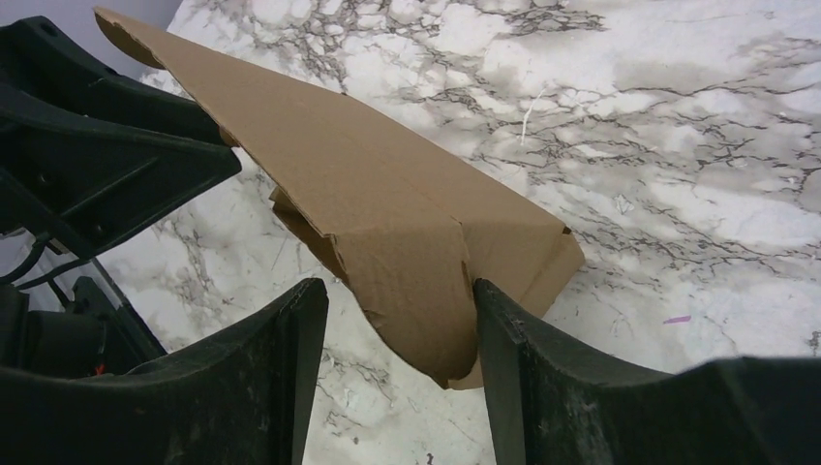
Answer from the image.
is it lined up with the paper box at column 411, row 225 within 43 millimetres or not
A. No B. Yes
B.
